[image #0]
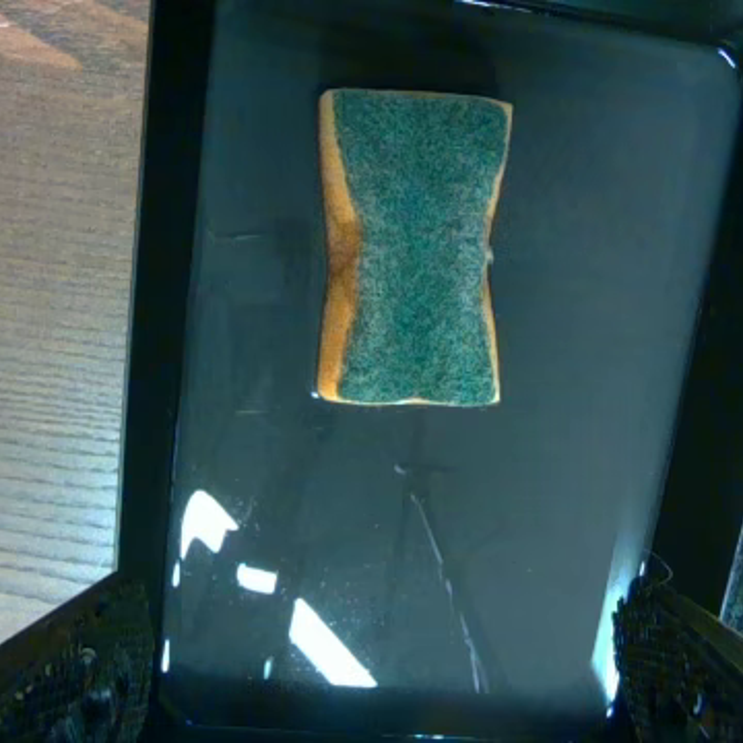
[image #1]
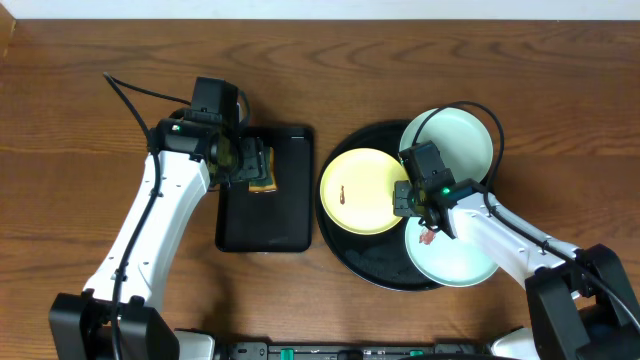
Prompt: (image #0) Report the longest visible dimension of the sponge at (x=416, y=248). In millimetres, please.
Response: 88

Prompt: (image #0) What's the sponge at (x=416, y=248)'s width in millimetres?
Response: 49

